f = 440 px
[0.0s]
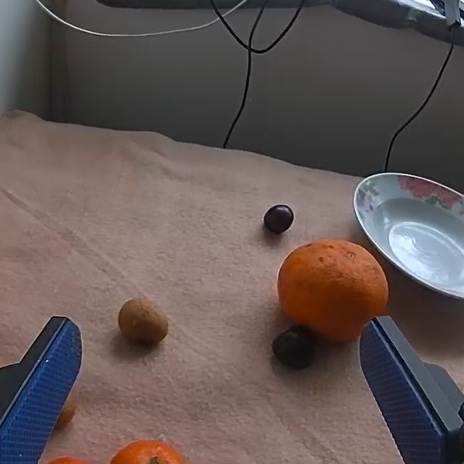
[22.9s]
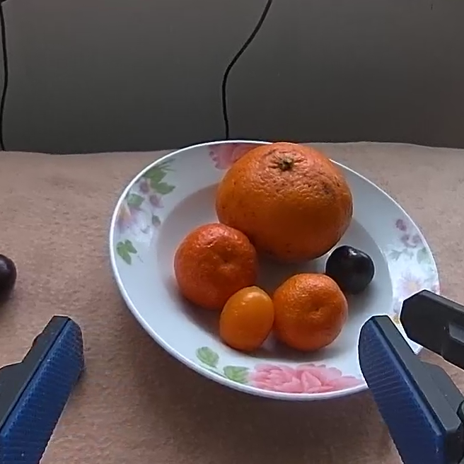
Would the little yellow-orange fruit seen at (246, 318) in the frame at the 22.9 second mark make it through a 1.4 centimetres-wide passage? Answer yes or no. no
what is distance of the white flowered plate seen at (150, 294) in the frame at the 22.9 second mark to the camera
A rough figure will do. 19 centimetres
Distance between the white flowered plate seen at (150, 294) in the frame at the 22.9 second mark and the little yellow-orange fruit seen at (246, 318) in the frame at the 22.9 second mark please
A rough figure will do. 4 centimetres
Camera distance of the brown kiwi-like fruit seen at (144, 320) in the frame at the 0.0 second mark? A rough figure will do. 24 centimetres
